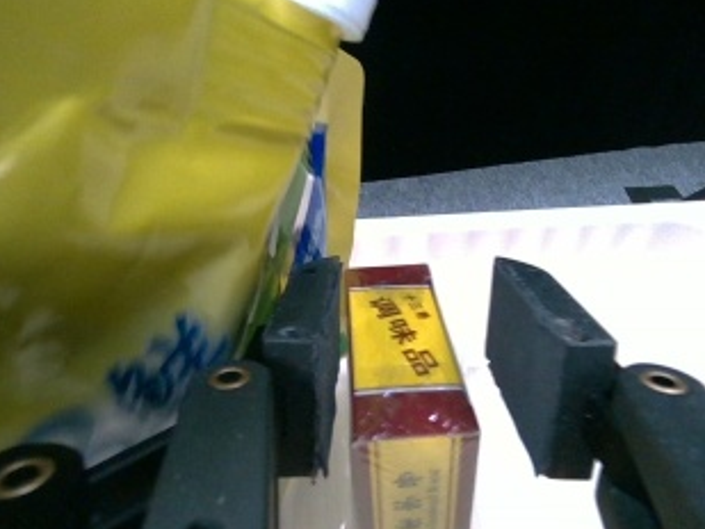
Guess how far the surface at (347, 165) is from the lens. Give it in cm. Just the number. 12.1
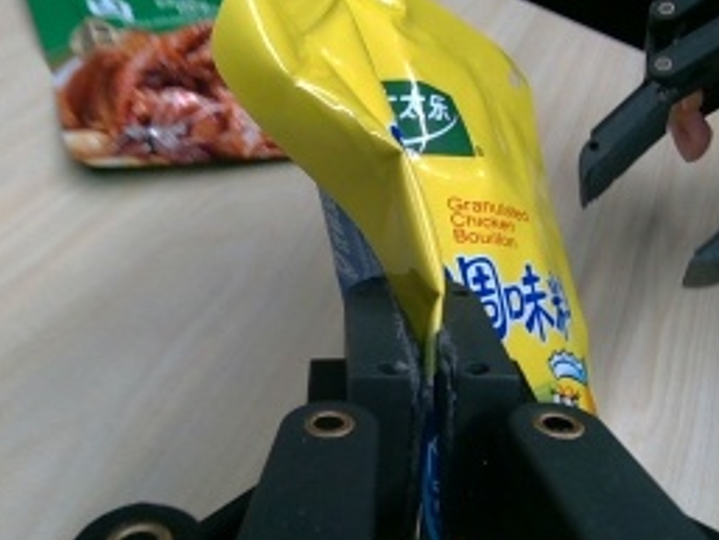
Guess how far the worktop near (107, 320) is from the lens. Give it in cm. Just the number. 20.5
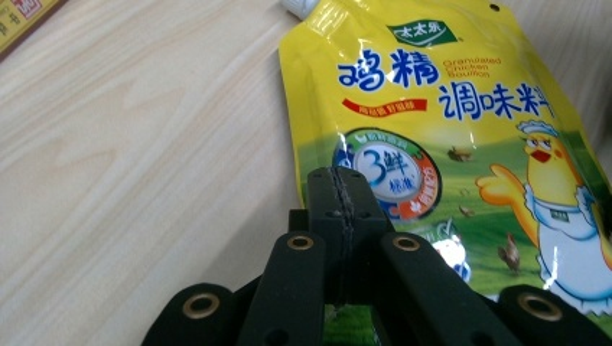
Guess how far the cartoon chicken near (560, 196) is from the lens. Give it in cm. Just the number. 12.1
